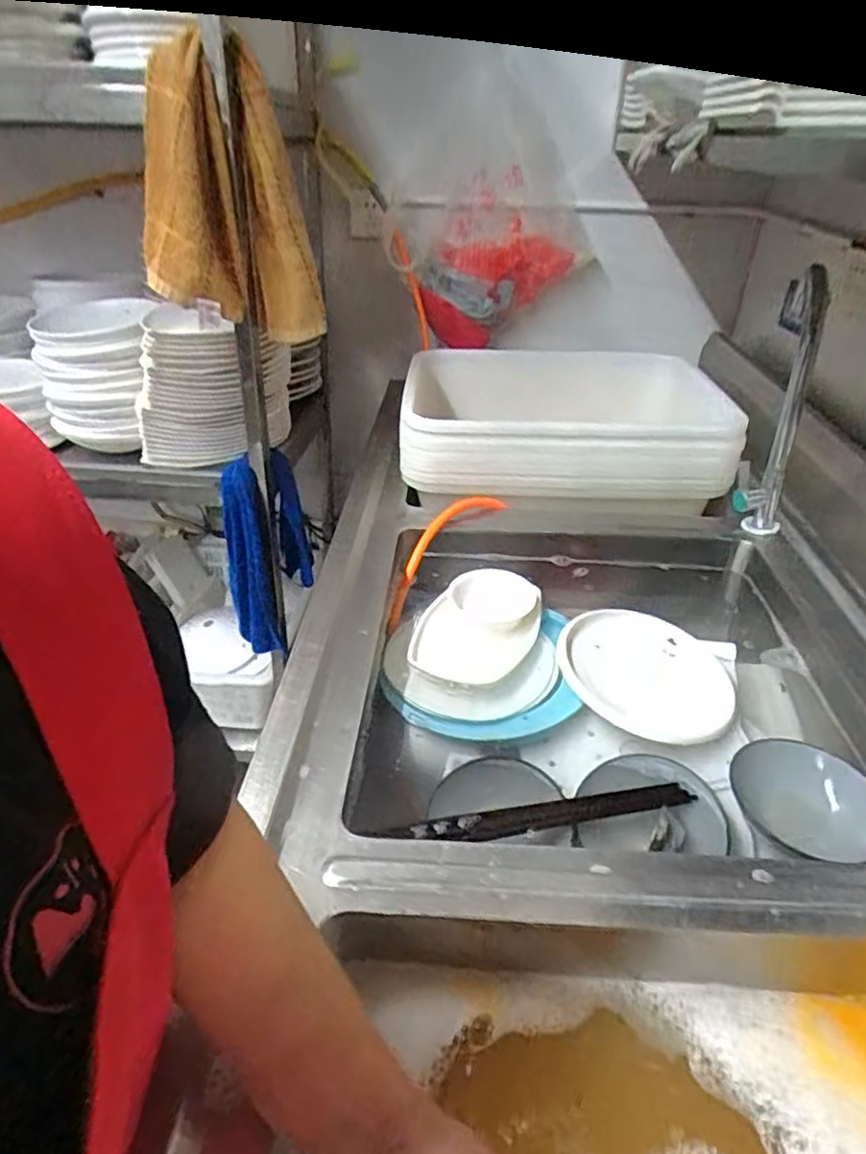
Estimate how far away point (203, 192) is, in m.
0.837
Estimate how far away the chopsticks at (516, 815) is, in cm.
60.2
